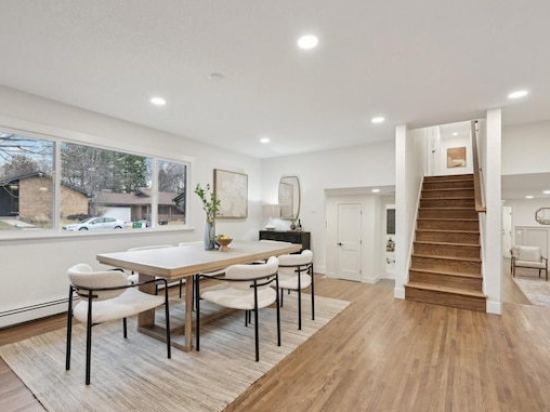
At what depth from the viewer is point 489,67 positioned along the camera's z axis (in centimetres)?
260

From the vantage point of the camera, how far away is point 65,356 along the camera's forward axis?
232 cm

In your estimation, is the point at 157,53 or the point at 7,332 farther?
the point at 7,332

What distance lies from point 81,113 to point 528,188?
8766 mm

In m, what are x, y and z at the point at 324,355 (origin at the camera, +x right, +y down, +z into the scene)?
(0.44, 1.36, 2.47)

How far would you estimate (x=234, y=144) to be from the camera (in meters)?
5.46

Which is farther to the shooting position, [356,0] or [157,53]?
[157,53]

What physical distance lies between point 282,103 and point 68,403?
3.41 metres

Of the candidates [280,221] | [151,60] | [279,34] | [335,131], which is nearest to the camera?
[279,34]

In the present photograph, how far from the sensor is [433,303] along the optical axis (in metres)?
4.00

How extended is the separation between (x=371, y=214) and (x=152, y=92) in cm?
475

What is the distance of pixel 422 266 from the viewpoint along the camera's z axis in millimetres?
4535

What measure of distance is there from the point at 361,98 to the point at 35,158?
396 centimetres

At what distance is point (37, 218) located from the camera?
3.25 m

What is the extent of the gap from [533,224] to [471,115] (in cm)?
849

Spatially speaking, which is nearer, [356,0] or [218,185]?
[356,0]

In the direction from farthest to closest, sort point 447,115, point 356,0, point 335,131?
point 335,131, point 447,115, point 356,0

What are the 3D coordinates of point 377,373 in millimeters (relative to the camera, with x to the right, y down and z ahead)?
(818, 1348, 2190)

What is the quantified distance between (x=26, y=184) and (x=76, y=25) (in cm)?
216

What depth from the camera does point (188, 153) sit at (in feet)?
16.6

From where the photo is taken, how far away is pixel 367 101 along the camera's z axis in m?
3.39

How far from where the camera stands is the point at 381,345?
8.81ft

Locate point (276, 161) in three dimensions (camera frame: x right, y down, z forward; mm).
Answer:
(33, -1059, 6660)
